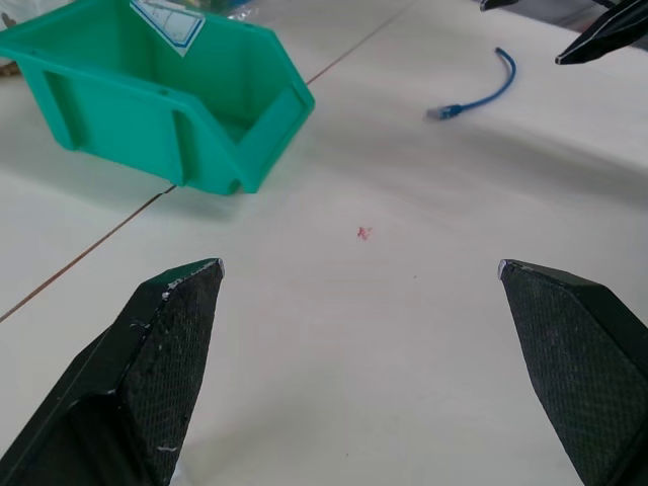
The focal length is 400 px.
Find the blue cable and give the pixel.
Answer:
(490, 99)

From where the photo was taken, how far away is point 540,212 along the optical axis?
313 millimetres

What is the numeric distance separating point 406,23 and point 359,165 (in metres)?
0.34

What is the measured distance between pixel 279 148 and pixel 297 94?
0.05m

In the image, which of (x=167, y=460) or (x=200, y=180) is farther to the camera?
(x=200, y=180)

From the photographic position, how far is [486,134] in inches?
15.05

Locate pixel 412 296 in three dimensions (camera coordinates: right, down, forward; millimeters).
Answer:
(55, 32, 248)

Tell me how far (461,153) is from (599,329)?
0.32 metres

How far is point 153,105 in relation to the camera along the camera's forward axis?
0.759 feet

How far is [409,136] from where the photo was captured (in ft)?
1.20

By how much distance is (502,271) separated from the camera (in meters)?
0.10

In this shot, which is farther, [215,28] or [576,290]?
[215,28]

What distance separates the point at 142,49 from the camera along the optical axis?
32.2 centimetres

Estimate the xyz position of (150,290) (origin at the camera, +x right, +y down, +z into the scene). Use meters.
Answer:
(-0.032, 0.008, 0.074)

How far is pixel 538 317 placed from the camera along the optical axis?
8.4cm

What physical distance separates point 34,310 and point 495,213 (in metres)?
0.31

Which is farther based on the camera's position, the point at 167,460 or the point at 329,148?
the point at 329,148

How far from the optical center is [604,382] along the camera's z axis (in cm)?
6.4
